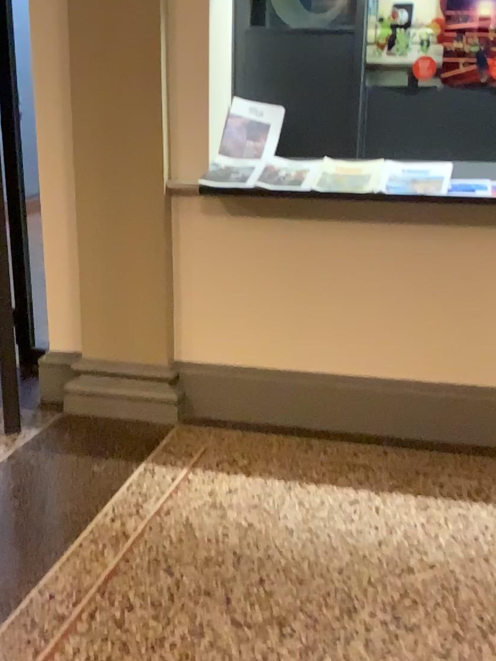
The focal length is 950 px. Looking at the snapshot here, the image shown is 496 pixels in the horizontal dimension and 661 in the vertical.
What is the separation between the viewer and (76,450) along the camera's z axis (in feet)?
11.9

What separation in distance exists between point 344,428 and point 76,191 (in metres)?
1.46

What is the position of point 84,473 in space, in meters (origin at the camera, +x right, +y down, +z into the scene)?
(-0.59, 0.52, 3.41)

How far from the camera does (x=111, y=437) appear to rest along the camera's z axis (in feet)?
12.4

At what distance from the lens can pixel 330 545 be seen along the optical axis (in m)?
2.93

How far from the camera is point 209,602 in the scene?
2.58m

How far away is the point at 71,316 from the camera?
160 inches

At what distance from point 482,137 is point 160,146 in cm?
128

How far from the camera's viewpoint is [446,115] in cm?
390

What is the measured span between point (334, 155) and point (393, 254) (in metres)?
0.51

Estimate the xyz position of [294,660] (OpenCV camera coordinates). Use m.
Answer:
(0.12, 0.83, 2.33)

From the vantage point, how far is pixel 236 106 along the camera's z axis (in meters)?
4.01

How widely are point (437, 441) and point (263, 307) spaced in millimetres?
893

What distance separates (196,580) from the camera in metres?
2.69

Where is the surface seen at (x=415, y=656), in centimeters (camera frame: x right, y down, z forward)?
(42, 82, 236)

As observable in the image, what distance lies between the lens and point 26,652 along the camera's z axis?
2339 millimetres
